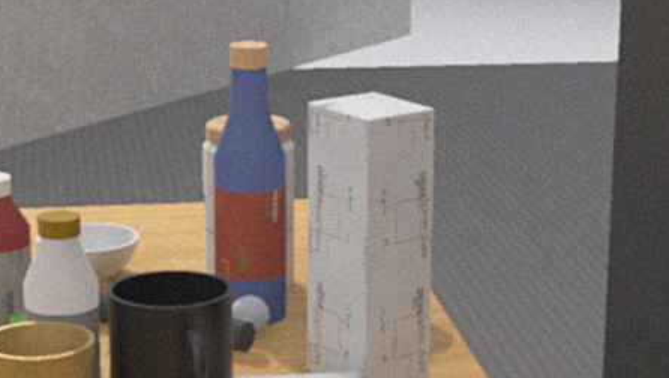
The bottle seen at [251, 188] is how far from the camera (m)? Format: JSON
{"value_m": 1.57}
quick q: the spot at [285, 365] under 0.65 meters from the cam? Format: JSON
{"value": false}
Could you work out the distance between the box seen at [369, 239] and the bottle seen at [251, 188] (m)? Format: JSON
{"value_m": 0.18}
What is the distance between the spot at [270, 164] and the spot at [270, 291], measured point to point (m)? Format: JSON
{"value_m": 0.11}
The spot at [285, 365] and the spot at [402, 234]: distance (m)? Format: JSON
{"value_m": 0.16}
Camera-to-box seen at [369, 239] range (m)? Format: JSON
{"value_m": 1.41}
What's the depth of the spot at [269, 276] in this frame (m)? Format: JSON
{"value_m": 1.59}
